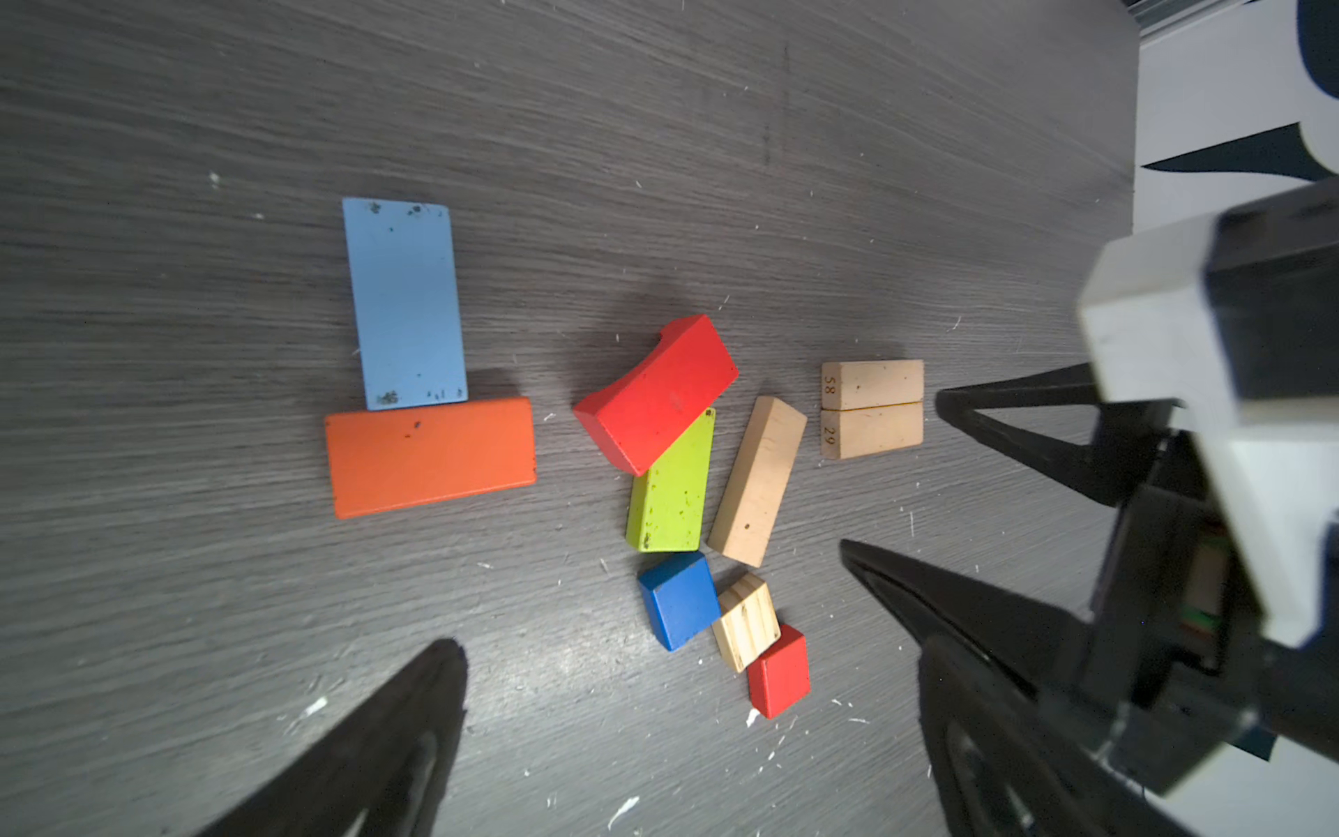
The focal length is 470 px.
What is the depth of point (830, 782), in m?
0.279
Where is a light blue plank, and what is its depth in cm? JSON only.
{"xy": [402, 259], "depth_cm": 14.8}
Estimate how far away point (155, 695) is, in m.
0.132
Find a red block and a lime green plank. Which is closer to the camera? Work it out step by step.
Red block: at (639, 413), depth: about 17.6 cm
Lime green plank: at (667, 503), depth: about 20.0 cm
Compare the depths: 17.6 < 20.0
Answer: red block
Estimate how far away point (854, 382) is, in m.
0.259
